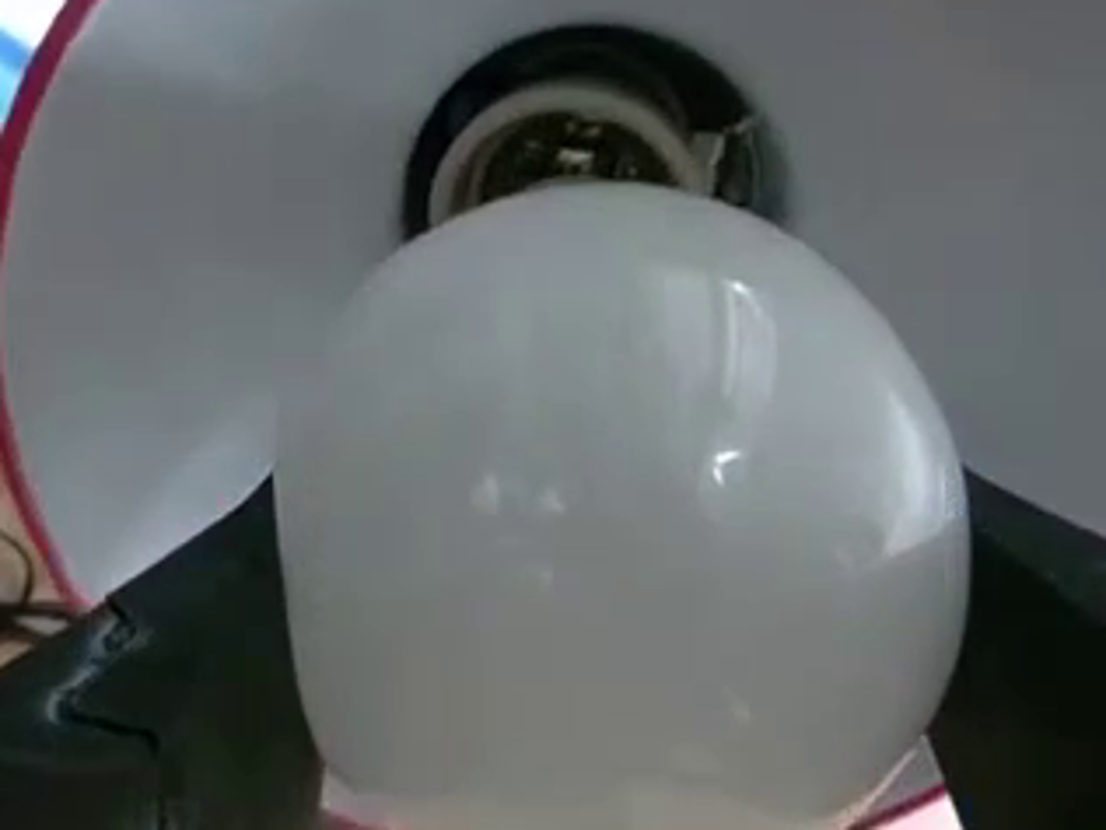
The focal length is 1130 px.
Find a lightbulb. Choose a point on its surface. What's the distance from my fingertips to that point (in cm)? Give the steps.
Where the fingertips would meet: at (627, 500), depth ≈ 10.9 cm
Lightbulb: at (614, 541), depth ≈ 7.6 cm
Forward = object depth - fingertip depth = 7.6 - 10.9 = -3.3 cm
Right of the fingertips ≈ -0.4 cm
Down from the fingertips ≈ -0.3 cm
Distance = sqrt(forward^2 + right^2 + down^2) = sqrt((-3.3)^2 + (-0.4)^2 + (-0.3)^2) = 3.3 cm
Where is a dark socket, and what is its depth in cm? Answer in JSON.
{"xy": [568, 138], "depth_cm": 14.6}
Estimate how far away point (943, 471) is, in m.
0.083
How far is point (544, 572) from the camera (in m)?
0.077
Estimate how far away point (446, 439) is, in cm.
7.9
